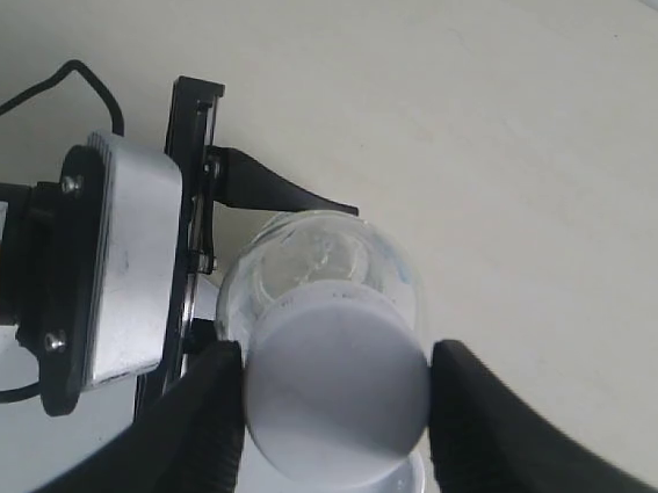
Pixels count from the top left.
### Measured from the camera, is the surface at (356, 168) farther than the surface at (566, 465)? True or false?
True.

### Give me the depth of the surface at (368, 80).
37.0 cm.

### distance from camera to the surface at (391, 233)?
35.6 cm.

